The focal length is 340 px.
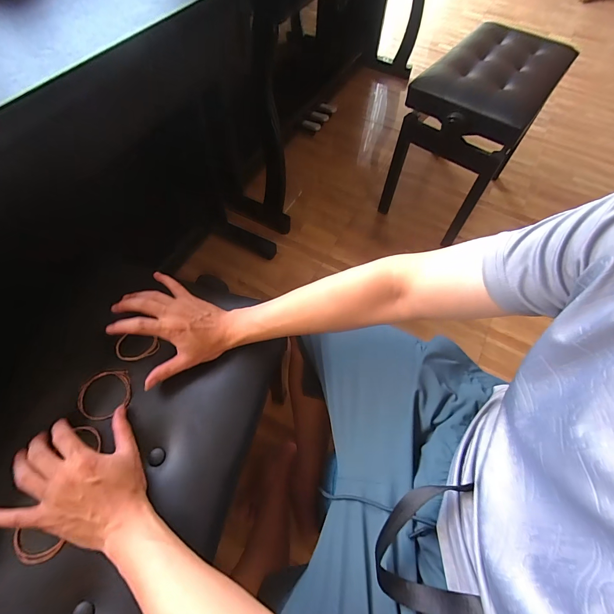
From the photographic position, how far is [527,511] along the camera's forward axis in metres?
0.285

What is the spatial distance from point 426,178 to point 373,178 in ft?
0.887

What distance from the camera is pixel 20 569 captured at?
362 millimetres

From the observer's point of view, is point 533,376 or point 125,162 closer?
point 533,376

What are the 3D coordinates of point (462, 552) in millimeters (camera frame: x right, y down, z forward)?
(164, 259, 353)

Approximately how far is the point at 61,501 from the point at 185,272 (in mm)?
1015

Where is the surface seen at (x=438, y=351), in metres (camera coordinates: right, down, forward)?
(0.203, 0.070, 0.522)

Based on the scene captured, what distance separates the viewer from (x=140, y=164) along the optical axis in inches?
50.38

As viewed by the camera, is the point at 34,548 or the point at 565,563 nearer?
the point at 565,563

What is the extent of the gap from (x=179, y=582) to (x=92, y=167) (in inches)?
53.68

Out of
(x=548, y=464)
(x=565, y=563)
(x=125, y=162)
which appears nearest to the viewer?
(x=565, y=563)

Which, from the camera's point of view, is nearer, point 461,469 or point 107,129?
point 461,469

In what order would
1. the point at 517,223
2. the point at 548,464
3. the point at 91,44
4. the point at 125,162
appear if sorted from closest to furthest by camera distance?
the point at 548,464 < the point at 91,44 < the point at 125,162 < the point at 517,223

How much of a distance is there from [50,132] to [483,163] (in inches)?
55.03

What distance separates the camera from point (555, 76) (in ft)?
3.808

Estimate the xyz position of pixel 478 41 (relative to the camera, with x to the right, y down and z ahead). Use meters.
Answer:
(0.633, -0.981, 1.267)

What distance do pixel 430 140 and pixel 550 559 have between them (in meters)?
1.223

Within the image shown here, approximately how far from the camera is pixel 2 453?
90.0cm

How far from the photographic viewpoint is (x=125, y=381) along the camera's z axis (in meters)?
0.471

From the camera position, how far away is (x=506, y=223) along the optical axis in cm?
158.4

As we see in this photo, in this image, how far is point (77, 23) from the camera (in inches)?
19.35

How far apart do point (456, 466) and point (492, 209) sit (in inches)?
57.75

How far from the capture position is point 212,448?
1.484 feet
